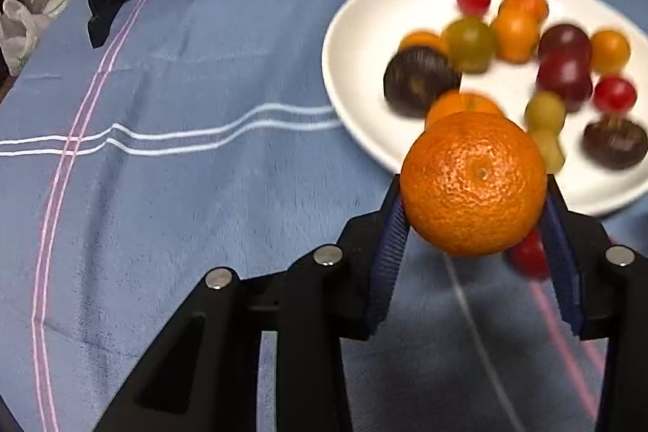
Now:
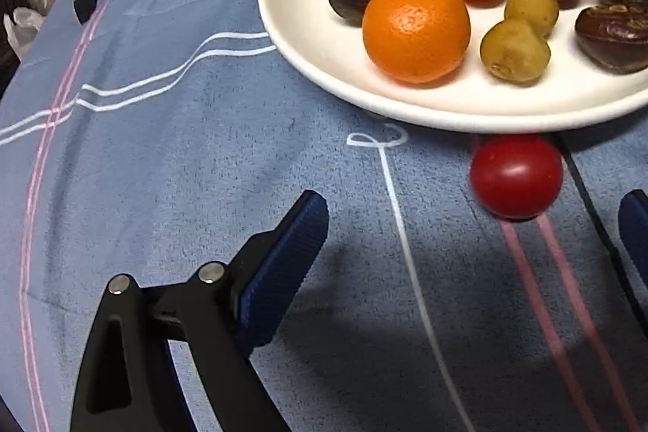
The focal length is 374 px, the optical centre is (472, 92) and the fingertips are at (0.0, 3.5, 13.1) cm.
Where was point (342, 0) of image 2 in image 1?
[396, 96]
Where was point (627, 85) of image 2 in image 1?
[620, 183]
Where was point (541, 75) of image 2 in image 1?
[558, 172]
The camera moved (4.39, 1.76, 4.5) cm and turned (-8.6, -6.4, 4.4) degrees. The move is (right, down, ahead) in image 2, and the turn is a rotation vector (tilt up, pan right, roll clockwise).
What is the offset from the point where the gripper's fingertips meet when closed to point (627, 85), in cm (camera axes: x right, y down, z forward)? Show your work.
In image 1: (620, 183)
Lens distortion: too large to triangulate
Estimated depth ~ 15.3 cm
Right of the camera ~ 6.7 cm
Down from the camera ~ -0.3 cm
From the fingertips = (right, down, depth) - fingertips = (6.7, -0.3, 15.3) - (0.0, 3.5, 13.1) = (6.7, -3.8, 2.2) cm
Would closing now pinch that exact spot? no
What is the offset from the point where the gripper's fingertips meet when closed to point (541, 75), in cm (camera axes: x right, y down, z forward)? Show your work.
In image 1: (558, 172)
Lens distortion: small
With the camera's turn undone = (558, 172) rotated by (8.6, 6.4, -4.4) degrees = (605, 108)
Parallax in x = 605 - 541 = 64 px
Pixels from centre = 605 - 472 = 133 px
Depth = (focal length * move right - pixels from centre * move ahead) / parallax = (374 * 4.39 - 133 * 4.5) / 64 = (1641.86 - 598.5) / 64 = 1043.36 / 64 = 16.3 cm
Right of the camera = (x - centre x) * depth / focal length = (541 - 472) * 16.3 / 374 = 3.0 cm
Down from the camera = (y - centre y) * depth / focal length = (75 - 92) * 16.3 / 374 = -0.7 cm
From the fingertips = (right, down, depth) - fingertips = (3.0, -0.7, 16.3) - (0.0, 3.5, 13.1) = (3.0, -4.2, 3.2) cm
Would closing now pinch that exact spot? no
